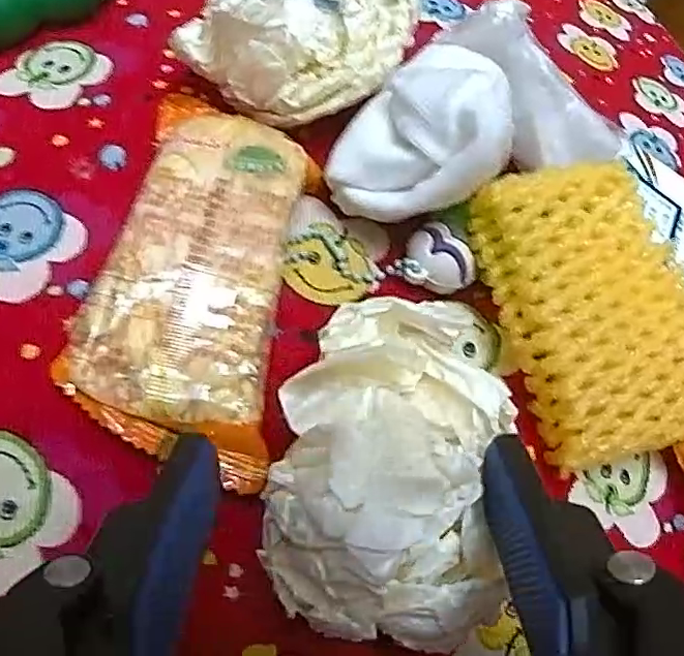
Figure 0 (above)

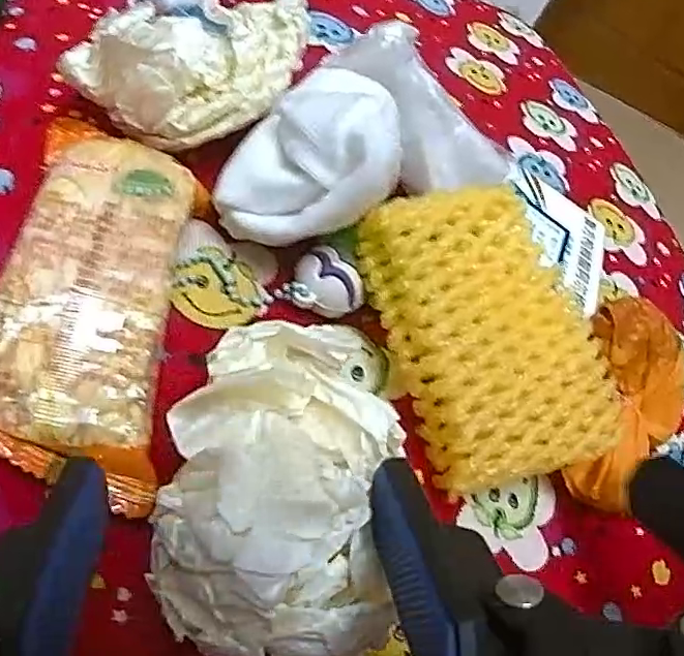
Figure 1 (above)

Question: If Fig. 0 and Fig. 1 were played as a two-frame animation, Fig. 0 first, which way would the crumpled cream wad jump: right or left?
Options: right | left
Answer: left

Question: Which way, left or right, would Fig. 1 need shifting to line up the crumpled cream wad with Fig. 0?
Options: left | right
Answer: right

